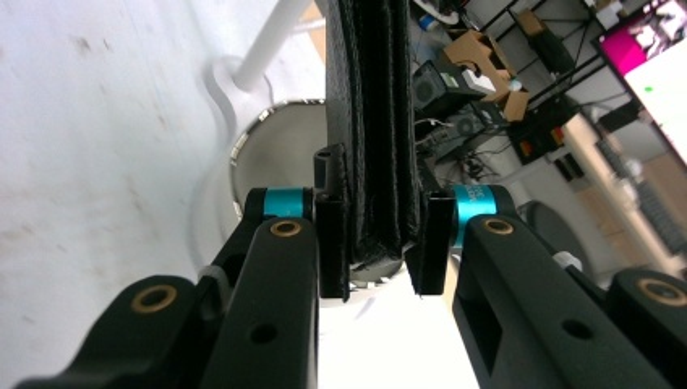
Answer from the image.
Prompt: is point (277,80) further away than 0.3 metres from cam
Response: Yes

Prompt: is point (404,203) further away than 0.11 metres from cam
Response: No

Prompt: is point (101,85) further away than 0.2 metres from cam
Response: Yes

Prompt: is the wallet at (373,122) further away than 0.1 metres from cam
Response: No

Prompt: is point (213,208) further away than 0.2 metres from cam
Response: Yes

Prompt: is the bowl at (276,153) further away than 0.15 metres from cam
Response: Yes

